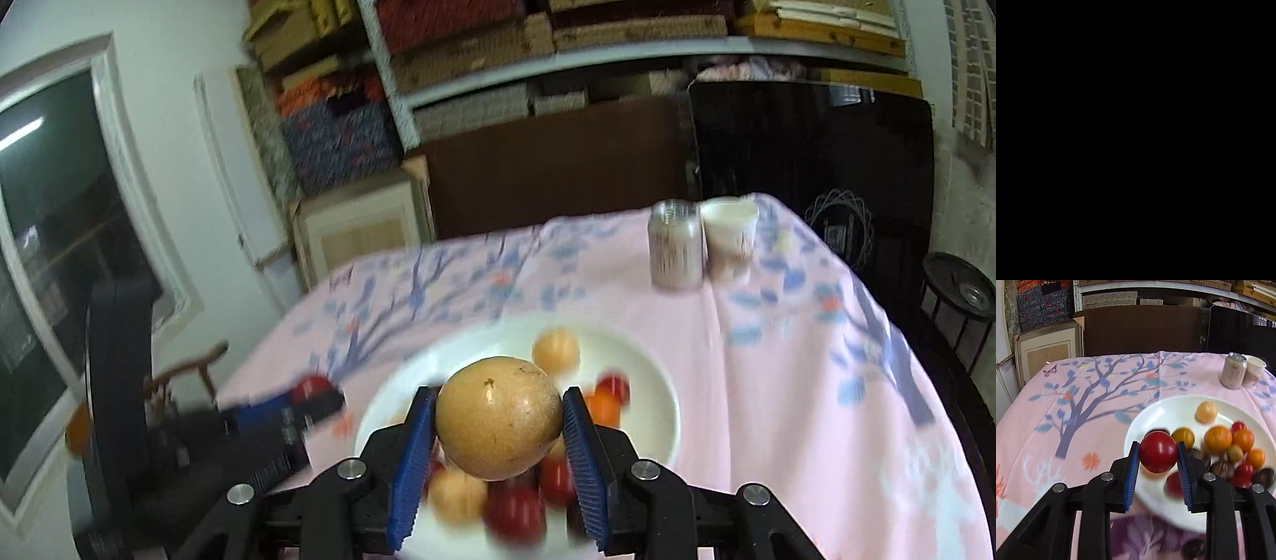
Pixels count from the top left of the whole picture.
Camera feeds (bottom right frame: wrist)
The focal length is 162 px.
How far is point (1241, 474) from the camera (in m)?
0.196
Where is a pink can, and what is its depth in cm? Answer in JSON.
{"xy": [1233, 373], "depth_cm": 39.2}
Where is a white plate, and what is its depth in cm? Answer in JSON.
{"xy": [1175, 415], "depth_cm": 30.8}
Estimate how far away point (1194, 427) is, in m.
0.296
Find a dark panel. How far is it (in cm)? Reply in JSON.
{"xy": [1252, 344], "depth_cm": 99.6}
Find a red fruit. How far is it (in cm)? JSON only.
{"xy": [1158, 455], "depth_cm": 10.7}
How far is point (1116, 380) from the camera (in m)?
0.419
